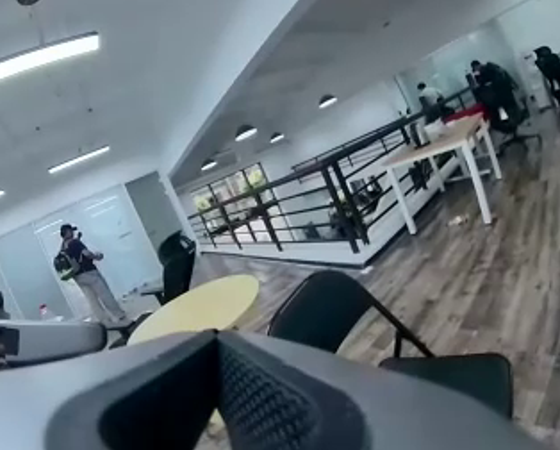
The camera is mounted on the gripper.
pixel (230, 309) vs pixel (469, 200) closest ... pixel (230, 309)
depth to the chair at (405, 338) ... 0.82 meters
direct distance the chair at (405, 338)–pixel (469, 200) ... 2.44 meters
depth difference (pixel (24, 293) farther than pixel (145, 6)) ... 1.64 meters
pixel (97, 100) distance to camera ... 3.72 meters
lens-to-pixel (255, 290) distance ... 1.02 meters
pixel (254, 47) range from camera ... 2.12 meters
